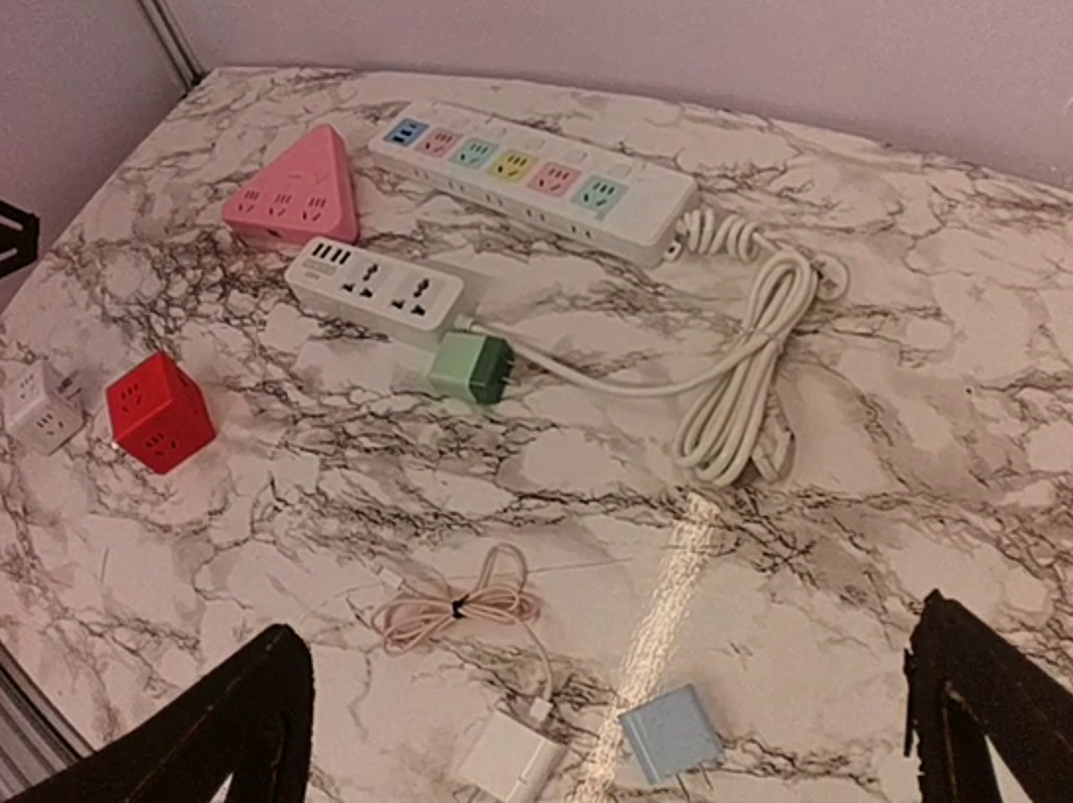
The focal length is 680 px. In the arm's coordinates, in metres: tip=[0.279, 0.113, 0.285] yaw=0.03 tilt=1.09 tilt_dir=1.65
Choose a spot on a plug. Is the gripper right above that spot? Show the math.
Plug: at (512, 762)
Spot straight below the gripper: (653, 732)
Error right in the picture ≈ -0.071 m
Error up in the picture ≈ -0.016 m
Picture right, in the arm's axes = (cos(yaw), sin(yaw)) = (cos(0.03), sin(0.03)) = (1.000, 0.030)
Picture up, in the arm's axes = (-sin(yaw), cos(yaw)) = (-0.030, 1.000)
Move = error right * picture right + error up * picture up = -0.071 * (1.000, 0.030) + (-0.016) * (-0.030, 1.000) = (-0.071, -0.018) m
New position = tip + move = (0.279, 0.113) + (-0.071, -0.018) = (0.208, 0.095) m
Distance to move = sqrt((-0.071)^2 + (-0.018)^2) = 0.073 m
Lined up (within 0.02 m)? 0.073 >= 0.02, so no
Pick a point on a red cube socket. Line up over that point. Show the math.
Red cube socket: at (158, 408)
Spot straight below the gripper: (653, 732)
Error right in the picture ≈ -0.333 m
Error up in the picture ≈ 0.188 m
Picture right, in the arm's axes = (cos(yaw), sin(yaw)) = (cos(0.03), sin(0.03)) = (1.000, 0.030)
Picture up, in the arm's axes = (-sin(yaw), cos(yaw)) = (-0.030, 1.000)
Move = error right * picture right + error up * picture up = -0.333 * (1.000, 0.030) + 0.188 * (-0.030, 1.000) = (-0.339, 0.178) m
New position = tip + move = (0.279, 0.113) + (-0.339, 0.178) = (-0.060, 0.291) m
Distance to move = sqrt((-0.339)^2 + 0.178^2) = 0.383 m
Already lined up (within 0.02 m)? 0.383 >= 0.02, so no
